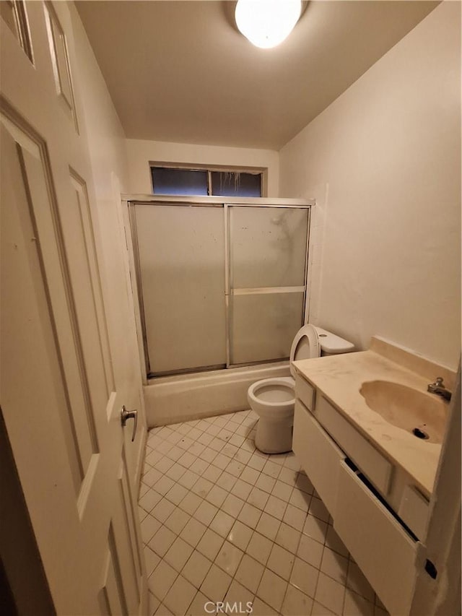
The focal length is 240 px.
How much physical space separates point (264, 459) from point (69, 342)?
1.62 m

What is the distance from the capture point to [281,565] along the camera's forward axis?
42.9 inches

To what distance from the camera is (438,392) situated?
3.33 ft

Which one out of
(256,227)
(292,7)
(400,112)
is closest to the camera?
(292,7)

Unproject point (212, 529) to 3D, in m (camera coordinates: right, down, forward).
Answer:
(-0.10, 1.16, 1.23)

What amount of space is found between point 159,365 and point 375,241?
1.79 metres

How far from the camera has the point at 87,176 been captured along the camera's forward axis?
0.66 meters

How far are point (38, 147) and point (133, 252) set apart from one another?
141 cm

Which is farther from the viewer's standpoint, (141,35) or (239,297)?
(239,297)

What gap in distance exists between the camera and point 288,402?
156 cm

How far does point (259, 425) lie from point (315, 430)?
2.01 feet

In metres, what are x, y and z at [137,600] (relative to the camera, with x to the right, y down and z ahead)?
(-0.32, 1.01, 0.81)

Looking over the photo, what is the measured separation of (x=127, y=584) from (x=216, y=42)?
85.5 inches

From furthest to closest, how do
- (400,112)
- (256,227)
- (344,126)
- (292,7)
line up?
1. (256,227)
2. (344,126)
3. (400,112)
4. (292,7)

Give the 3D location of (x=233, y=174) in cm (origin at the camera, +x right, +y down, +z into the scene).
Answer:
(3, -139, 247)

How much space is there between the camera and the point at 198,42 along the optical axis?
3.75 ft

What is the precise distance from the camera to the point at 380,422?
0.86m

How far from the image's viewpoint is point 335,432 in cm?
101

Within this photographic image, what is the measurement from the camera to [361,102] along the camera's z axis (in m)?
1.38

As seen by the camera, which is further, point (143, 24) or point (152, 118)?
point (152, 118)

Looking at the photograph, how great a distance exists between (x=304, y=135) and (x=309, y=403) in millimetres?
2044

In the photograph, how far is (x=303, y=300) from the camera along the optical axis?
85.0 inches

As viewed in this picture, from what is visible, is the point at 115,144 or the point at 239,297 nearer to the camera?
the point at 115,144
